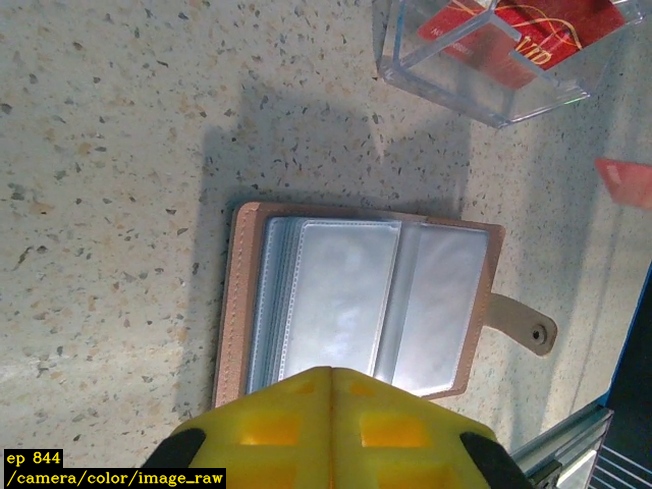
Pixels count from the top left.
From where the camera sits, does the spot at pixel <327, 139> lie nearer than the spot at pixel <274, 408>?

no

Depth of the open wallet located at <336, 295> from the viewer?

163 millimetres

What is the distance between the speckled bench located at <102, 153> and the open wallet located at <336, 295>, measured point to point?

97 millimetres

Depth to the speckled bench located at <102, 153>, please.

112 millimetres

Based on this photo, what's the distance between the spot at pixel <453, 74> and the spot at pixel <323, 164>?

87 millimetres

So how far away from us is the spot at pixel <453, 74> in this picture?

192 millimetres

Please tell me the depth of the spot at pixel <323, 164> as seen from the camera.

160 millimetres

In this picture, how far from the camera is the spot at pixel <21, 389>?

114 millimetres

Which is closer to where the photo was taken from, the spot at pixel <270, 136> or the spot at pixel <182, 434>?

the spot at pixel <182, 434>

